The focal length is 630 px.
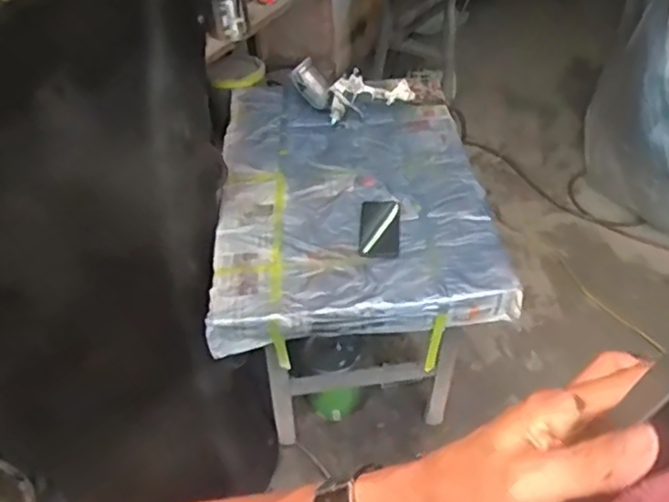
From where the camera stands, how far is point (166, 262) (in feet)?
4.181

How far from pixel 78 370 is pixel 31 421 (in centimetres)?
12.5

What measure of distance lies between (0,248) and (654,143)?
1.858 metres

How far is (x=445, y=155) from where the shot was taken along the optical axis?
154.1cm

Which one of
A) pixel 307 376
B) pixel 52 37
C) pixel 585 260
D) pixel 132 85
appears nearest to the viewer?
pixel 52 37

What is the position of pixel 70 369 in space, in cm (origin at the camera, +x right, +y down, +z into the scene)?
(-48.8, 21.9, 126.7)

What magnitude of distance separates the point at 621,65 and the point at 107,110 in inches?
64.77

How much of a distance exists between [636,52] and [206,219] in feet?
4.812

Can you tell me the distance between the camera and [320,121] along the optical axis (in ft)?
5.576

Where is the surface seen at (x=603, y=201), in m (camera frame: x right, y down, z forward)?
(1.102, -0.203, 2.455)

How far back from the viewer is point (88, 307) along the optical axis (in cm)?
123.4

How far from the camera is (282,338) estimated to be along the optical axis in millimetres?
1199

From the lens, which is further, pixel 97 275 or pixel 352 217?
pixel 352 217

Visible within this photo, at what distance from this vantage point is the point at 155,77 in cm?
116.6

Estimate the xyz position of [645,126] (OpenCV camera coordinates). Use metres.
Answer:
(1.038, -0.416, 1.974)

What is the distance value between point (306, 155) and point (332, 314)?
1.817ft

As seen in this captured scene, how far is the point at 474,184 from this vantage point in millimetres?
1417

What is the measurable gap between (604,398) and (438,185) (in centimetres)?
117.6

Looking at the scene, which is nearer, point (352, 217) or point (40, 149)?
point (40, 149)

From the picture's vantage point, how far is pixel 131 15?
1103 millimetres

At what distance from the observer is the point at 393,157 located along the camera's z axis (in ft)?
4.996

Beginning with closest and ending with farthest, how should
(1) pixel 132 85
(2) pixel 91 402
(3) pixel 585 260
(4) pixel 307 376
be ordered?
(1) pixel 132 85 < (2) pixel 91 402 < (4) pixel 307 376 < (3) pixel 585 260
